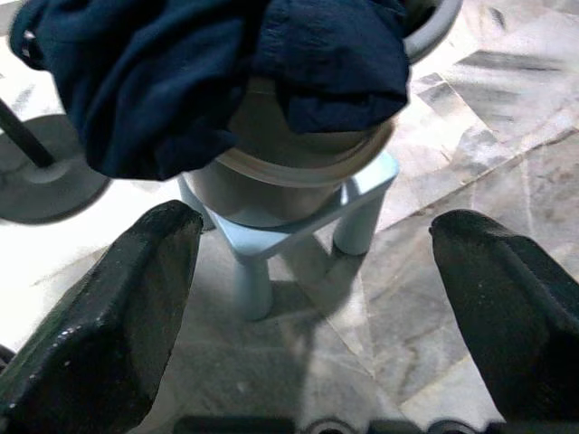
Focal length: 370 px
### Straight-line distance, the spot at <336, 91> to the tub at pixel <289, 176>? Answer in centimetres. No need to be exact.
12

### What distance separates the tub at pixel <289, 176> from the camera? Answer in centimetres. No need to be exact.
31

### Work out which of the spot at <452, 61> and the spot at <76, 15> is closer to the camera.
spot at <76, 15>

